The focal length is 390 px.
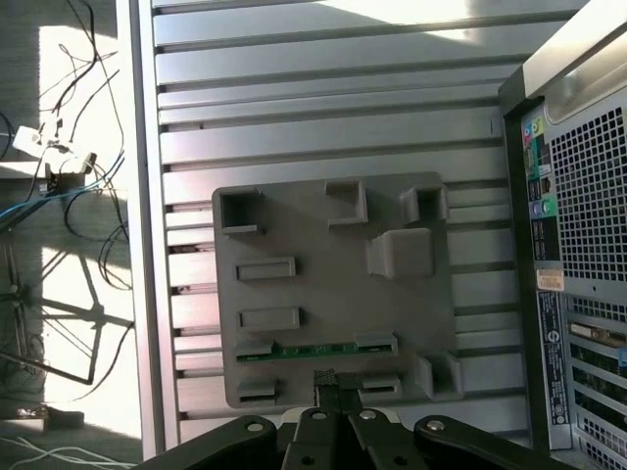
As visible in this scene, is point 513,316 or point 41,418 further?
point 41,418

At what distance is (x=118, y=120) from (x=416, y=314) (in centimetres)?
122.4

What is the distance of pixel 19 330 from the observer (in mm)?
1189

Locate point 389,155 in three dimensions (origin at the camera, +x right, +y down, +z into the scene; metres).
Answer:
(0.074, -0.082, 0.372)

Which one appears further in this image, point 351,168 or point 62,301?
point 62,301

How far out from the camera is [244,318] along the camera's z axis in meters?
0.354

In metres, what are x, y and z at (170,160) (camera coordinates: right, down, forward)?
(-0.137, -0.079, 0.377)

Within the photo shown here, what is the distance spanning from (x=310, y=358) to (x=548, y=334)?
0.215 metres

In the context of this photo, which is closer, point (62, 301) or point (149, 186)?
point (149, 186)

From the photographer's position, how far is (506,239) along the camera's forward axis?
36.7 cm

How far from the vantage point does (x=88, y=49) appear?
125.0cm

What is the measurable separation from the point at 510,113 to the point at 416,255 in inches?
8.22

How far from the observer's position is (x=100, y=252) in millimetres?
1222

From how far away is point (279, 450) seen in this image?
10.3cm

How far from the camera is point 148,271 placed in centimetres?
37.4

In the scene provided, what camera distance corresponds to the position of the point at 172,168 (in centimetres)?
38.0

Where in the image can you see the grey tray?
[314,235]

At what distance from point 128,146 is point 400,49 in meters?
0.282
